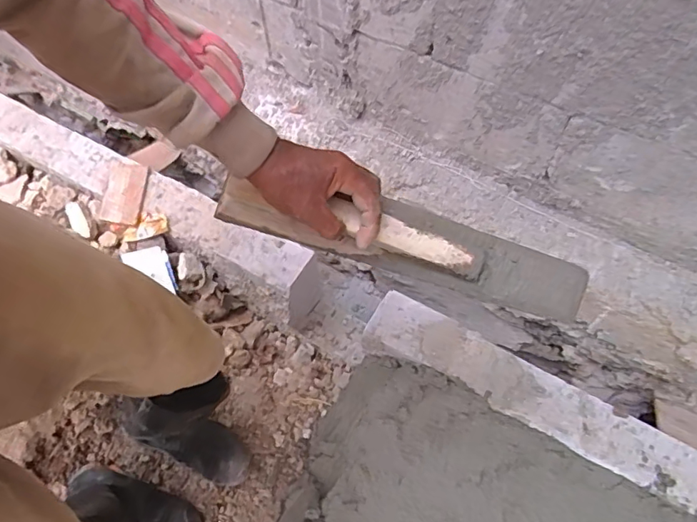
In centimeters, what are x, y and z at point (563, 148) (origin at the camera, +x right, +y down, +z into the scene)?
(36.1, -18.9, 90.0)

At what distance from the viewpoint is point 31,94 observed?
153.0 cm

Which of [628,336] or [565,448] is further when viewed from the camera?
[628,336]

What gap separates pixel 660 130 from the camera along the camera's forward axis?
776 millimetres

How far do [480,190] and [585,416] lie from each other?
0.453 m

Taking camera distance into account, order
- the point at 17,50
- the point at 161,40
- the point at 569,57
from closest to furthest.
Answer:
the point at 161,40 < the point at 569,57 < the point at 17,50

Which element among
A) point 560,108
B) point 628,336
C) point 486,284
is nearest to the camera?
point 486,284

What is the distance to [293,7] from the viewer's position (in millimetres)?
945

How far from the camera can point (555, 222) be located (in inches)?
40.57

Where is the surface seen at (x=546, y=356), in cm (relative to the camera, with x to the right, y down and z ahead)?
(46.7, 22.6, 126.5)

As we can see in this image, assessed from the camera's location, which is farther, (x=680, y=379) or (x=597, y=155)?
(x=680, y=379)

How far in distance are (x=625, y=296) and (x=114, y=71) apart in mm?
932

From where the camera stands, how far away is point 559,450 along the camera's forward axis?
2.807ft

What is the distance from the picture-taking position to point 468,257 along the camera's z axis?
0.541 meters

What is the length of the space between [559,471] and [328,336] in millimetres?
513

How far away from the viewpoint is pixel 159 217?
1.044 meters

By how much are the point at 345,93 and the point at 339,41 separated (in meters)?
0.123

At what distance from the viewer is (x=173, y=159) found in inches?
56.05

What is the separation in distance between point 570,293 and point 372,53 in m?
0.586

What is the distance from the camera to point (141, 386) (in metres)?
0.593

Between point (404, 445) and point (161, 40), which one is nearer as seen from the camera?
point (161, 40)

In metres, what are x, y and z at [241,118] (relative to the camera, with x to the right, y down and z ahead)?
(-0.088, -0.119, 0.444)

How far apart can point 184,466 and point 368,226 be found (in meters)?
0.747
